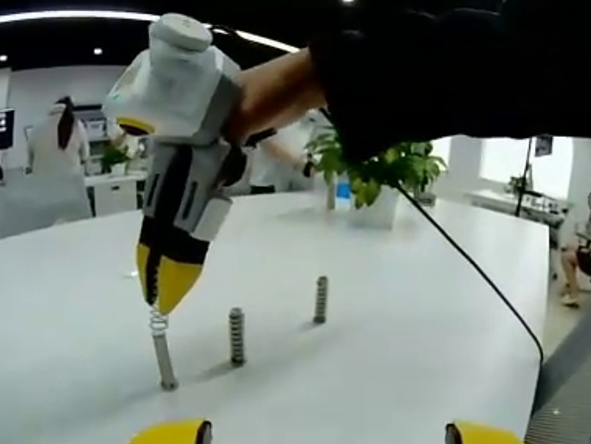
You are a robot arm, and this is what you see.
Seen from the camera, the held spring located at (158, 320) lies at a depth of 0.241 m.
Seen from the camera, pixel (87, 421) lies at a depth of 0.195 m.
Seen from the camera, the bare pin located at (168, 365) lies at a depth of 0.249 m.
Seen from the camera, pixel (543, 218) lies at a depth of 2.580 m.
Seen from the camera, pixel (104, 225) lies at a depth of 0.859 m.
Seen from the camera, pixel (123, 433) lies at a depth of 0.192 m.
